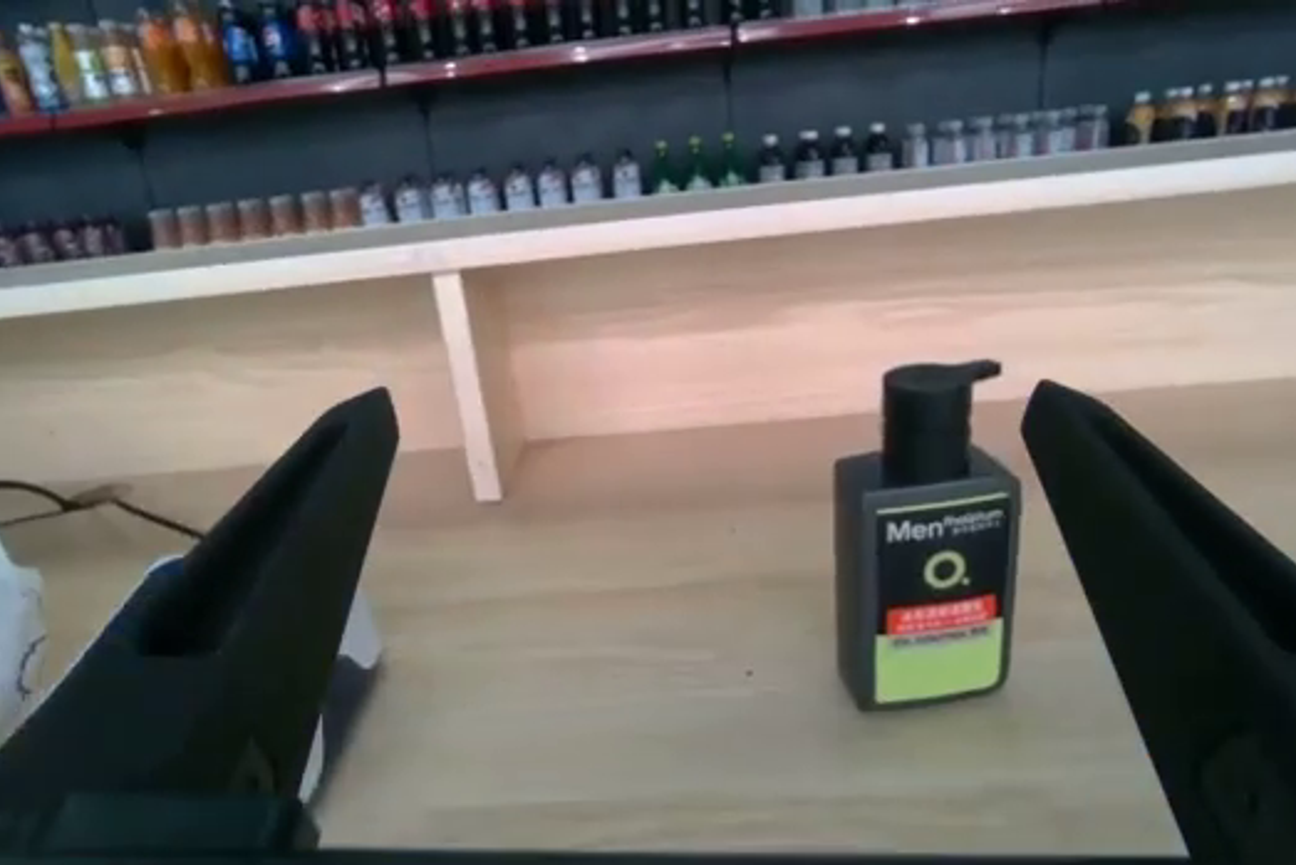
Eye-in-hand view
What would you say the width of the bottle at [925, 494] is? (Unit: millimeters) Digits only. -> 72
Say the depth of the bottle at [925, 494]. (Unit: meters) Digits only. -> 0.316
